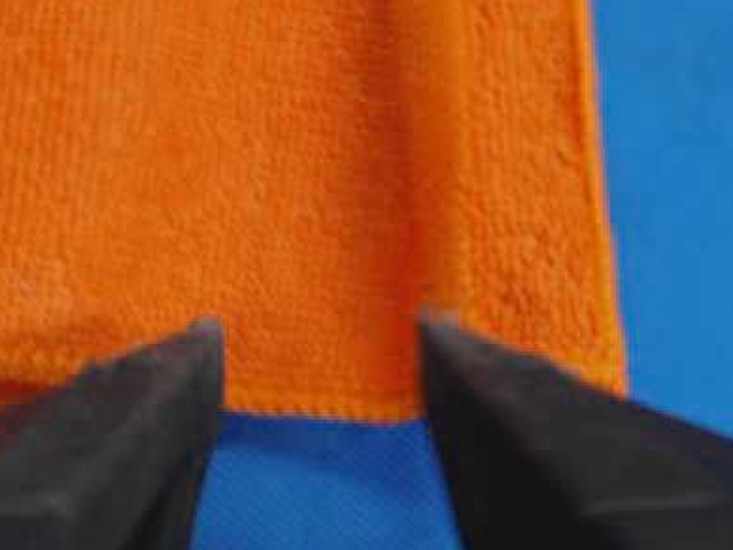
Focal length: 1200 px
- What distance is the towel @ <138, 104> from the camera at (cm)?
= 19.4
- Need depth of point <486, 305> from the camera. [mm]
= 189
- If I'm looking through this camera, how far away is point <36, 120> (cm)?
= 18.7
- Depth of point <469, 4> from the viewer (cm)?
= 20.4
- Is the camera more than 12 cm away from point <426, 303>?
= Yes.
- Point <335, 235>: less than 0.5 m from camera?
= Yes.
